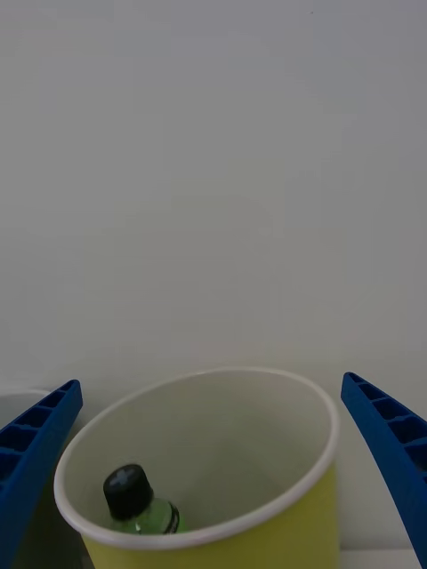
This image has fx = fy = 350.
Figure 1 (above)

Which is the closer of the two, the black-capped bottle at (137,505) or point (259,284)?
The black-capped bottle at (137,505)
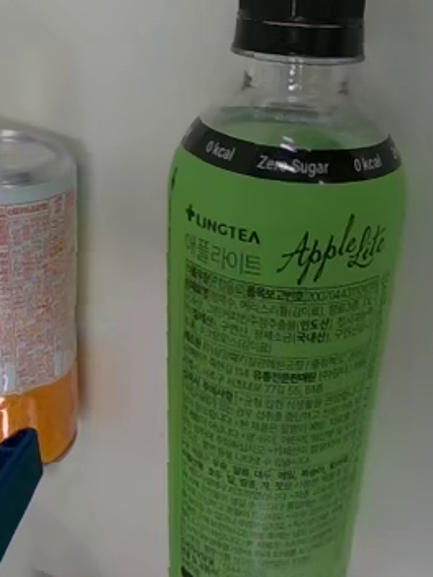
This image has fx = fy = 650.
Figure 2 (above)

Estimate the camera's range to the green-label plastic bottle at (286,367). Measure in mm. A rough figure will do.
160 millimetres
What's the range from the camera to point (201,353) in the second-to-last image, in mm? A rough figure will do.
365 millimetres
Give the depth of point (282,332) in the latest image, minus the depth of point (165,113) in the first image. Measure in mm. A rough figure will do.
-173 millimetres
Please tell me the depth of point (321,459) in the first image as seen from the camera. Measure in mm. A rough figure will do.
203 millimetres
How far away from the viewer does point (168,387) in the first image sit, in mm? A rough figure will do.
346 millimetres
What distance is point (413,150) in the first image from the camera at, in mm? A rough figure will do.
299 millimetres
